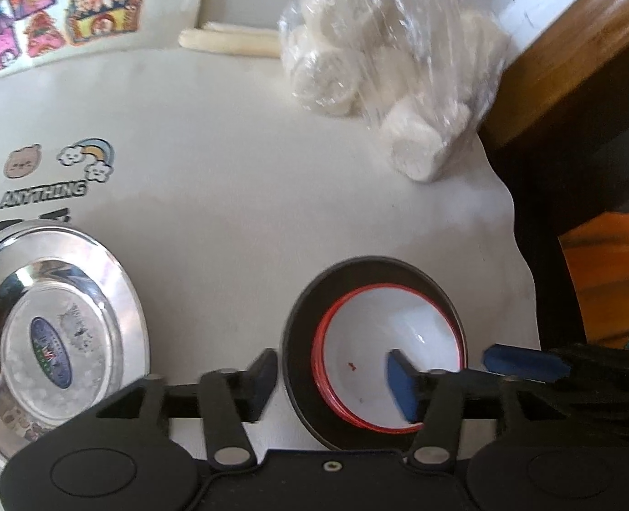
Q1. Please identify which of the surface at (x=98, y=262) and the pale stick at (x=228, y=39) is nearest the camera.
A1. surface at (x=98, y=262)

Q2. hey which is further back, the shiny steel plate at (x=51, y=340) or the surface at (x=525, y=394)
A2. shiny steel plate at (x=51, y=340)

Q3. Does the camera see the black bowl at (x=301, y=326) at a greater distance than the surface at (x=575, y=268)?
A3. no

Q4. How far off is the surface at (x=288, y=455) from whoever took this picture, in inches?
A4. 2

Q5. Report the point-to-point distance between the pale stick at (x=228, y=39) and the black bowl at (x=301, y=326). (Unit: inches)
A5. 11

